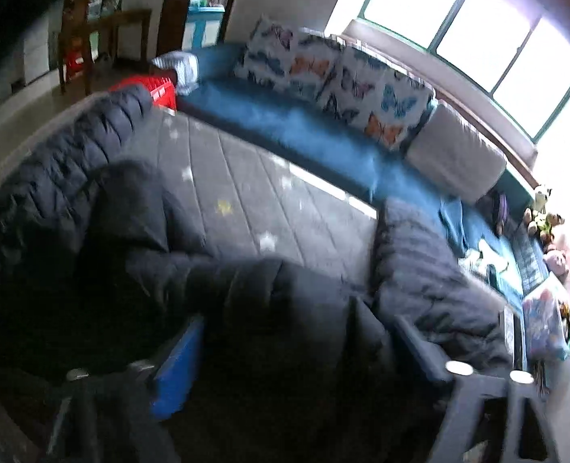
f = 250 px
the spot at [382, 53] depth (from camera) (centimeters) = 165.4
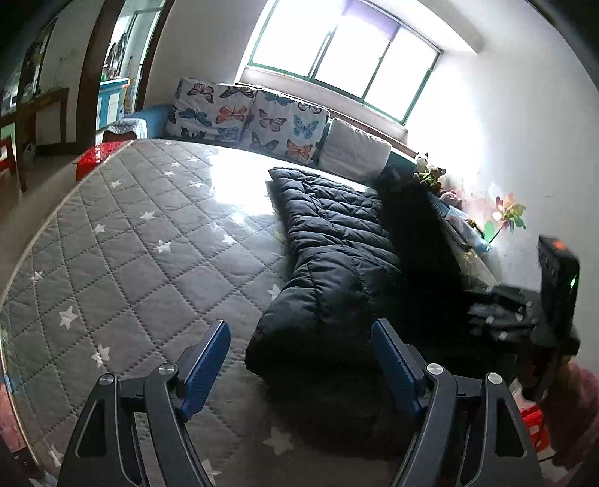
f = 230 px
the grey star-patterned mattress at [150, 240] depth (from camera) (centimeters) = 23.8
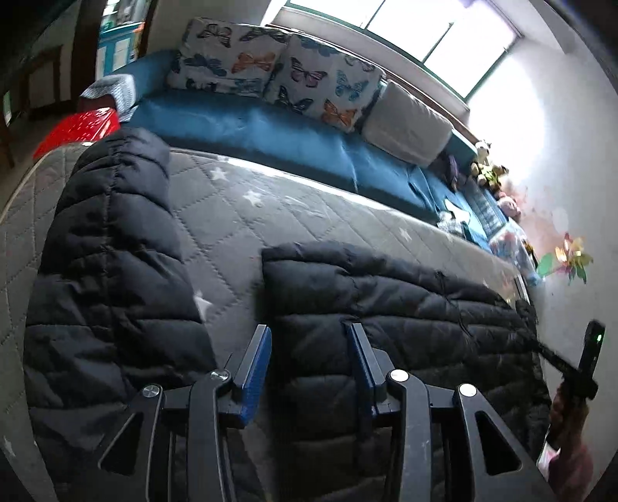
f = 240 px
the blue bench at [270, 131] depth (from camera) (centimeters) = 90.7
